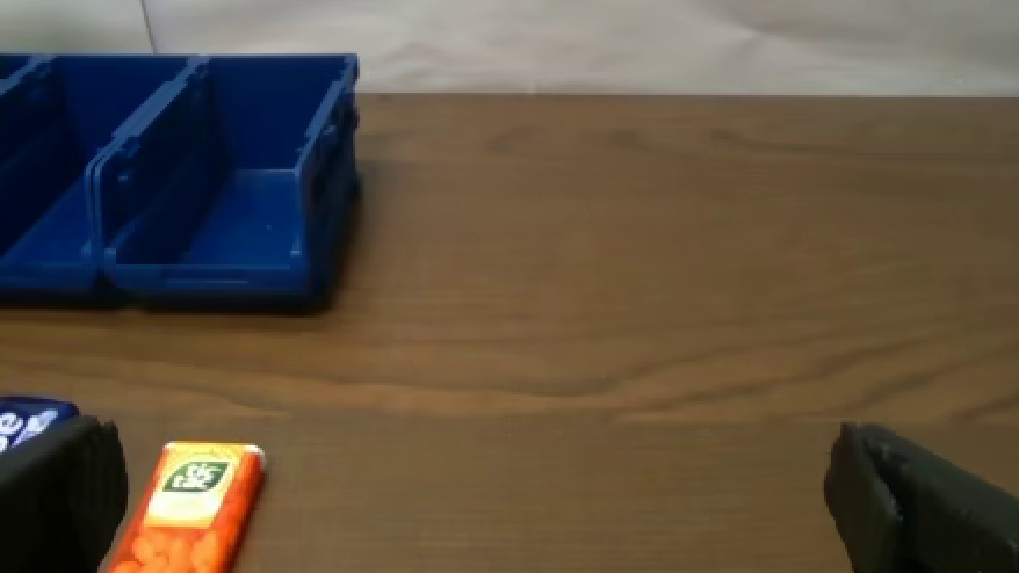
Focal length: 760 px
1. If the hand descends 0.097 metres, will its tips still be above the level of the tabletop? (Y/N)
Y
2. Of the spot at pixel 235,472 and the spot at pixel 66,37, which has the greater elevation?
the spot at pixel 66,37
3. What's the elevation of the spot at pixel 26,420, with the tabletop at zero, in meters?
0.025 metres
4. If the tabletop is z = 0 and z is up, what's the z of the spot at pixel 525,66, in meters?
0.029 metres
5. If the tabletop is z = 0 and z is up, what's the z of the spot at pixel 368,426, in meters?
0.000 metres
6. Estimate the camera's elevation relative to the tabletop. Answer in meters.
0.248 metres
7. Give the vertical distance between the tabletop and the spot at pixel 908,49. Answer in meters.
0.045 metres
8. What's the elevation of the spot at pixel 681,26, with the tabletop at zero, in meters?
0.063 metres
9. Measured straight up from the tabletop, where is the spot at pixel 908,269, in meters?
0.000 metres
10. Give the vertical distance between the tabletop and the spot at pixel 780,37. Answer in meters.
0.054 metres
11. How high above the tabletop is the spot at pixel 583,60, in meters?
0.034 metres
